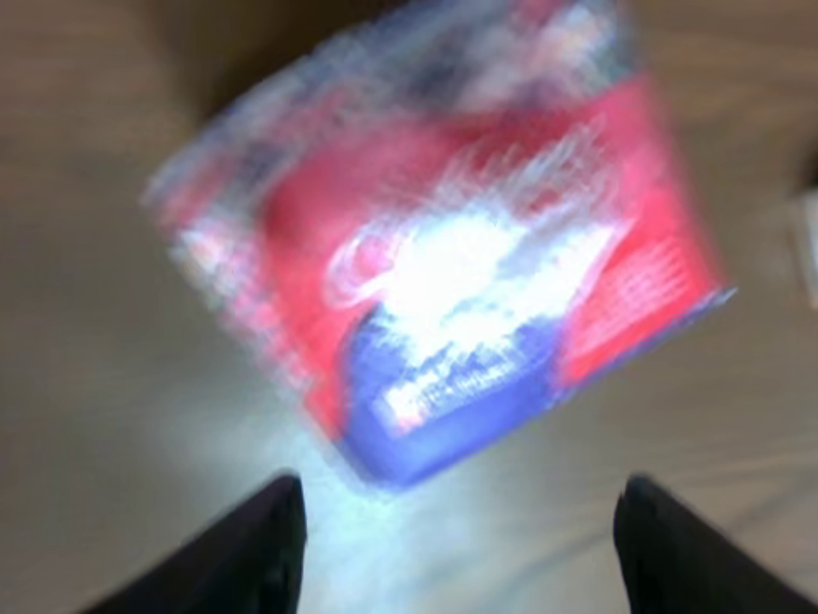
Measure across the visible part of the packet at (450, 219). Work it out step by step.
Actual size: about 11.4 cm
Opposite edges: (338, 38), (561, 397)
Size in the image = sqrt((561 - 338)^2 + (397 - 38)^2) = 423 px
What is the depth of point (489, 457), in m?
0.237
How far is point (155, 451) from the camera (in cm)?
20.6
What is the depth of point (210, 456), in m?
0.211
